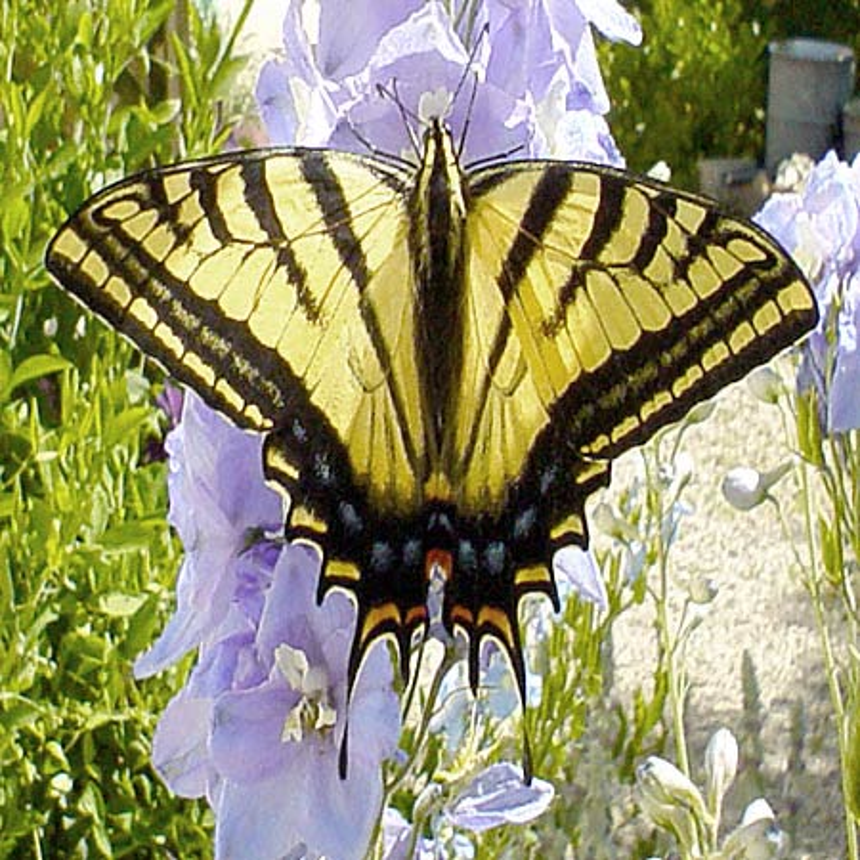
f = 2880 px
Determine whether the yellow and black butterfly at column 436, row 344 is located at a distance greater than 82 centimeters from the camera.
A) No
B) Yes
A) No
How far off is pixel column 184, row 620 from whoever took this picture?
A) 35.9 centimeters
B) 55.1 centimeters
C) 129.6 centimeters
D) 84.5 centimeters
A) 35.9 centimeters
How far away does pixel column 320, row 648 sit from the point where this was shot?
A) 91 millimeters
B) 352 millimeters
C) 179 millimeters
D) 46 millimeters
B) 352 millimeters
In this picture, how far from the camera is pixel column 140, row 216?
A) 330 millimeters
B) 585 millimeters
A) 330 millimeters
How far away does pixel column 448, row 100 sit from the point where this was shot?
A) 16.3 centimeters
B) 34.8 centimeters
B) 34.8 centimeters
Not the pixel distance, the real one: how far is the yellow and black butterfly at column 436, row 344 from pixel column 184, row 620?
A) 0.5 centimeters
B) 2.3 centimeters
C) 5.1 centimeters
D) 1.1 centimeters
C) 5.1 centimeters
